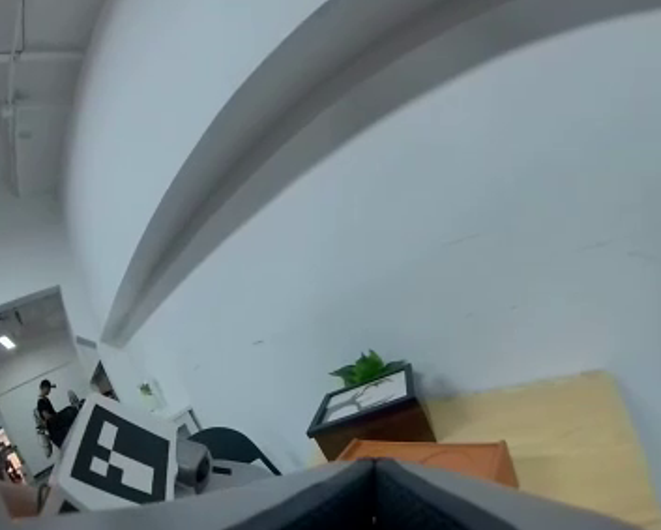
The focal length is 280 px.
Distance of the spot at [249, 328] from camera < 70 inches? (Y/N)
Y
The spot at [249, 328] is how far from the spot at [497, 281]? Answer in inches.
30.6
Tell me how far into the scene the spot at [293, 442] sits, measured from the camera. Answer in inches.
37.7
